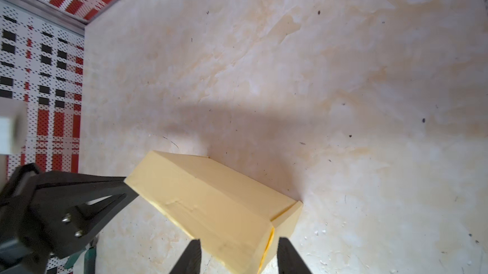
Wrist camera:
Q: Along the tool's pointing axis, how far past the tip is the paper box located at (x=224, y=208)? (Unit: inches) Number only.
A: 1.8
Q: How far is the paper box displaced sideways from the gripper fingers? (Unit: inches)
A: left 0.3
